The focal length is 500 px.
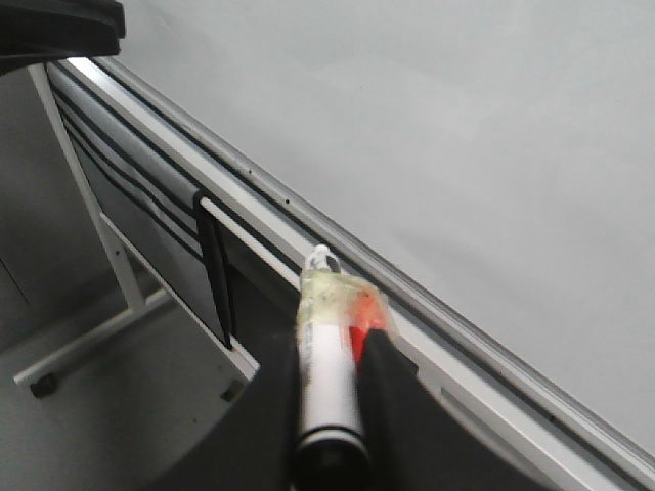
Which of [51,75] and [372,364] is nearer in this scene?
[372,364]

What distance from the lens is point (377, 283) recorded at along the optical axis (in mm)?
345

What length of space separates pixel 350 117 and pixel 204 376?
38.31 inches

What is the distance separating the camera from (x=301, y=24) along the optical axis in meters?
0.273

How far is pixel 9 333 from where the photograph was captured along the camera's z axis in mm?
975

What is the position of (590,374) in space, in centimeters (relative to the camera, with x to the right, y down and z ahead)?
(12.6, 6.9, 24.7)

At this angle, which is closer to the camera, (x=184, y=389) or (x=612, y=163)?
(x=612, y=163)

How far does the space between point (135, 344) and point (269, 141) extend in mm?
905

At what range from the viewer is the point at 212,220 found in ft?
1.719

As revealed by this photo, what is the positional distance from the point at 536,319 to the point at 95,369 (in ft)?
3.363

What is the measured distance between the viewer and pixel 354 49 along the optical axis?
0.834 ft

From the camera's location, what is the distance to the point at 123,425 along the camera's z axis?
101.2 centimetres

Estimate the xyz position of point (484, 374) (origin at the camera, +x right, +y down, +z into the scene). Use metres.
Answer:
(0.093, 0.086, 0.308)

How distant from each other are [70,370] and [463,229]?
1.025 meters

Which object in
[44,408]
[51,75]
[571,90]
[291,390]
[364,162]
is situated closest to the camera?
[291,390]

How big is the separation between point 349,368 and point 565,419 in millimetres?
217

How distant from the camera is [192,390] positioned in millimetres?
1100

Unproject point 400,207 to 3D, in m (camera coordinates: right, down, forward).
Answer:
(0.039, -0.016, 0.286)

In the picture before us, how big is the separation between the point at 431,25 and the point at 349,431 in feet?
0.608

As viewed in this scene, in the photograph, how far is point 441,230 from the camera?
10.70 inches

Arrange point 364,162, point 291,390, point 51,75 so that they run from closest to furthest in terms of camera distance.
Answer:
point 291,390
point 364,162
point 51,75

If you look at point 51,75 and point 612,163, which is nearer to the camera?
point 612,163

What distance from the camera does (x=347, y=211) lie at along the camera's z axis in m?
0.324
